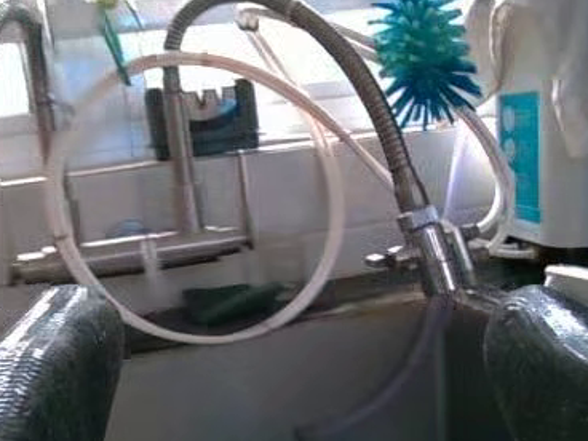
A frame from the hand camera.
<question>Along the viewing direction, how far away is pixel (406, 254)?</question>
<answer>Estimated at 35.7 cm.</answer>
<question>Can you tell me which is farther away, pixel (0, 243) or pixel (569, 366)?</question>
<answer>Pixel (0, 243), by depth.</answer>
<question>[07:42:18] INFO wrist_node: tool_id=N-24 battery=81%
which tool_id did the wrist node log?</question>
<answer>N-24</answer>
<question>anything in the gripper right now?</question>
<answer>No, nothing between the fingers</answer>
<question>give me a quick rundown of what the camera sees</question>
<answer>Looks like a sink area with metal taps and a flexible ribbed metal hose in front of a bright window. A pale tube is looped in a big circle on the left, and there's a spiky bristle head and a white container on the right. Two dark, shiny gripper fingers show at the bottom corners.</answer>
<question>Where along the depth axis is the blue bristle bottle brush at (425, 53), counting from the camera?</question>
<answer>I'd say 38.4 cm.</answer>
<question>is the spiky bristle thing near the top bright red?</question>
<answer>No, its bristles are teal-blue.</answer>
